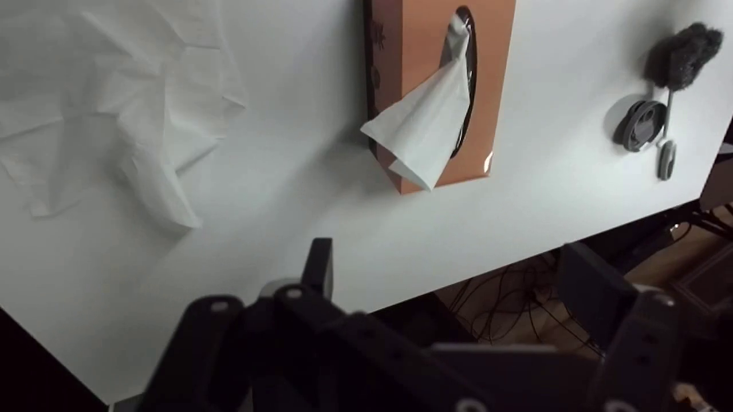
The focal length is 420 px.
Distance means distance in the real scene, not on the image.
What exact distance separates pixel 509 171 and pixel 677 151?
36.2 centimetres

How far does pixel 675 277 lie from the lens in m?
2.903

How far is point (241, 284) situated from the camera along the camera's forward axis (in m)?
0.644

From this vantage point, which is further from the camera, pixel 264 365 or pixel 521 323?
pixel 521 323

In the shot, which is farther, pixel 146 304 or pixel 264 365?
pixel 146 304

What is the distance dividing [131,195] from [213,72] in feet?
0.614

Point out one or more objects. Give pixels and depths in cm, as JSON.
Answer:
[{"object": "white tissue", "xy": [429, 126], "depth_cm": 37.0}]

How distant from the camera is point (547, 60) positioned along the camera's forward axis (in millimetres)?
584

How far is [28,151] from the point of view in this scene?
45.2 cm

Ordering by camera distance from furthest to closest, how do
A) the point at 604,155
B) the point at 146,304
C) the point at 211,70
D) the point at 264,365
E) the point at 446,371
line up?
the point at 604,155, the point at 146,304, the point at 211,70, the point at 264,365, the point at 446,371

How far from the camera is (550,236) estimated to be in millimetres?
807

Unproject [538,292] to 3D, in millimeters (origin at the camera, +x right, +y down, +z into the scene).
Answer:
(936, 467, 2315)

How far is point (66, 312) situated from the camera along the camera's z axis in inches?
22.79

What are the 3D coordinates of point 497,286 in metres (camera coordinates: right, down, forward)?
(0.672, 0.407, 2.182)

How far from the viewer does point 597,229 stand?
2.766 feet

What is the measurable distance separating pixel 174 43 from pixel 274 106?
0.399 ft

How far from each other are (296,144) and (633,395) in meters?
0.501

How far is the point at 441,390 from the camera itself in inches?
2.86
